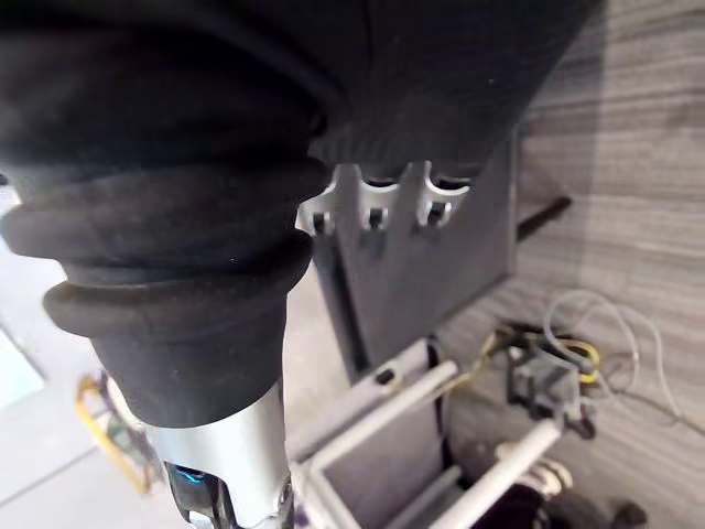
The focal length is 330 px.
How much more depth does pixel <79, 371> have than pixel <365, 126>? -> 60.2 cm.
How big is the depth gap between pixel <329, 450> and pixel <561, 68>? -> 45.7 cm.
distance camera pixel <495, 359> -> 109.2 cm.
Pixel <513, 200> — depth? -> 52.5 cm.
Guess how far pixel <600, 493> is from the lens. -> 97.6 cm.
